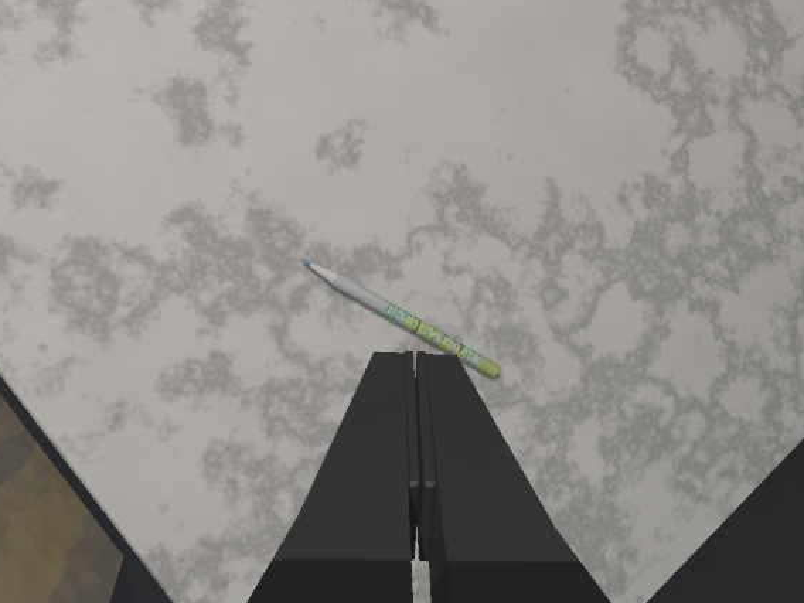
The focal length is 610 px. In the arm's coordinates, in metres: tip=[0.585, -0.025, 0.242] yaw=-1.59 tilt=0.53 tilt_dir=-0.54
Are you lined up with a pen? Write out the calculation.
Pen: pixel (406, 320)
Going straight down, the gripper lands at: (280, 315)
Error right in the image ≈ 0.075 m
Error up in the image ≈ 0.000 m
Image right, in the arm's axes = (cos(yaw), sin(yaw)) = (cos(-1.59), sin(-1.59)) = (-0.019, -1.000)
Image up, in the arm's axes = (-sin(yaw), cos(yaw)) = (1.000, -0.019)
Move = error right × image right + error up × image up = 0.075 × (-0.019, -1.000) + 0.000 × (1.000, -0.019) = (-0.001, -0.075) m
New position = tip + move = (0.585, -0.025) + (-0.001, -0.075) = (0.584, -0.100) m
Distance to move = √((-0.001)² + (-0.075)²) = 0.075 m
Lined up (within 0.02 m)? 0.075 ≥ 0.02, so no
